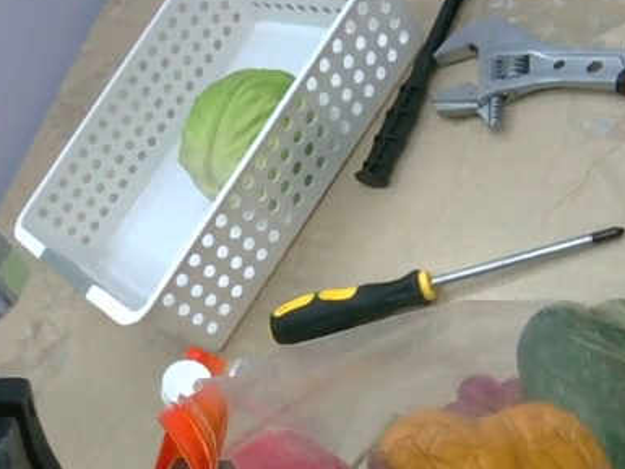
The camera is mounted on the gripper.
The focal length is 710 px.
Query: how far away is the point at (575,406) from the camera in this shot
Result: 26.4 cm, roughly.
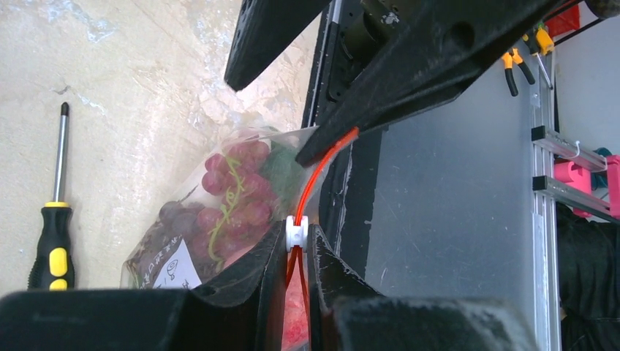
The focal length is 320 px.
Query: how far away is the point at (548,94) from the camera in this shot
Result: 75.1 cm, roughly.
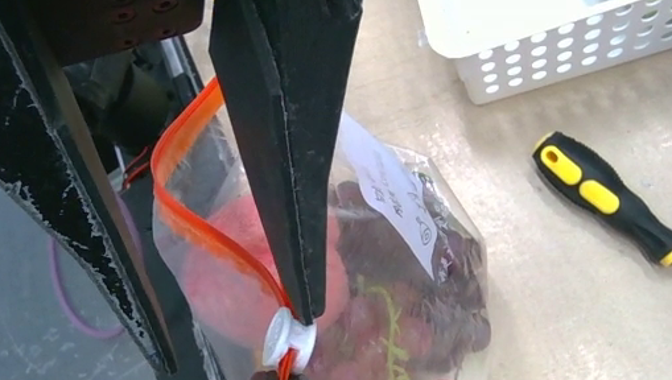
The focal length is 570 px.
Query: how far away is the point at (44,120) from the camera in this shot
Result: 8.6 cm, roughly.
